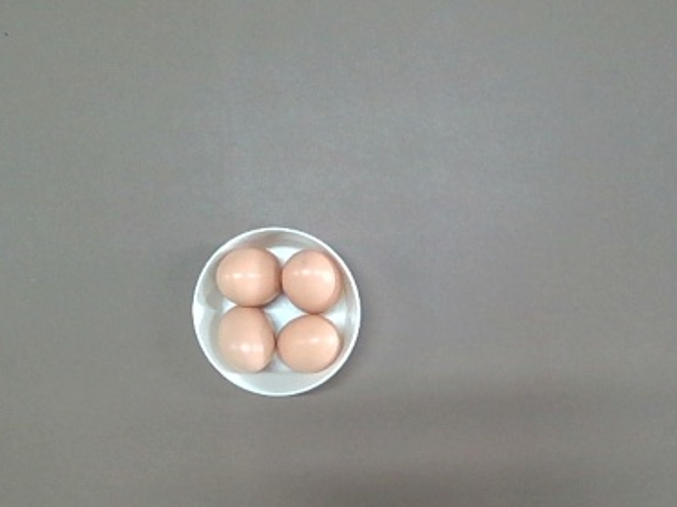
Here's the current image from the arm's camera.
Which object has the smaller footprint in reality, the bowl at pixel (x=277, y=379) or the top egg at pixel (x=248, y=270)? top egg
Up or down in the image: which way must the bowl at pixel (x=277, y=379) move to reach the top egg? up
